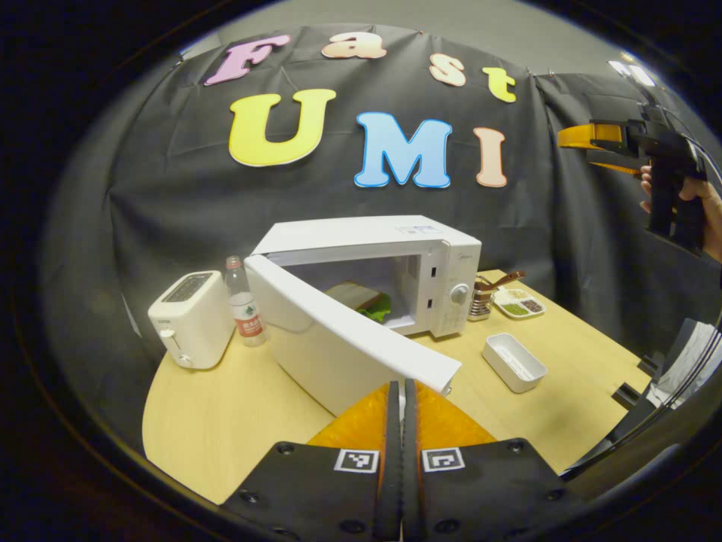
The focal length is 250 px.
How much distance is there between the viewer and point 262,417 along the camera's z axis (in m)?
0.335

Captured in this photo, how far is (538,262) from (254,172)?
1.294 m

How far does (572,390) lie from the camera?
11.79 inches

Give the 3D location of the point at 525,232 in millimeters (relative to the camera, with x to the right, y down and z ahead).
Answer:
(765, -212, 928)

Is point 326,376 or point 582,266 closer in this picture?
point 326,376

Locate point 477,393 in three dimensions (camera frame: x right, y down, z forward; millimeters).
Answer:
(214, 272, 369)

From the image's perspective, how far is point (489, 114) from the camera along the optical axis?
0.709 metres

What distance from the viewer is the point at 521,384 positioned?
0.333m

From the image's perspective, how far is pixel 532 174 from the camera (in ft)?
2.735

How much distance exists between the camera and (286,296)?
0.238m

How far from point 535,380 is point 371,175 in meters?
0.786

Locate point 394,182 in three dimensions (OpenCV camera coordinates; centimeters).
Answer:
(10.5, -34.3, 76.5)

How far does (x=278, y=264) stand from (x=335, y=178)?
0.443 m

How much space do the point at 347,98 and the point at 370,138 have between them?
0.196 metres

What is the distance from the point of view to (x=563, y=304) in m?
0.868

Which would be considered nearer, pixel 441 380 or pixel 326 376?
pixel 441 380

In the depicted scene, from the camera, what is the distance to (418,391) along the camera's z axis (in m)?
0.115

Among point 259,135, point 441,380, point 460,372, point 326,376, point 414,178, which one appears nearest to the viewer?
point 441,380

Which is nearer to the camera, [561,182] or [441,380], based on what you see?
[441,380]

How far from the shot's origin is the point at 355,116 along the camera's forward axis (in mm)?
647

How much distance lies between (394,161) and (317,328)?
0.740m

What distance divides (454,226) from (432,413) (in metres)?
0.903

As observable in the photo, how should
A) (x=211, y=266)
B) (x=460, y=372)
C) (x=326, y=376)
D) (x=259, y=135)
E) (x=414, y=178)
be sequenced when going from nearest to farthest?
(x=326, y=376)
(x=460, y=372)
(x=259, y=135)
(x=211, y=266)
(x=414, y=178)
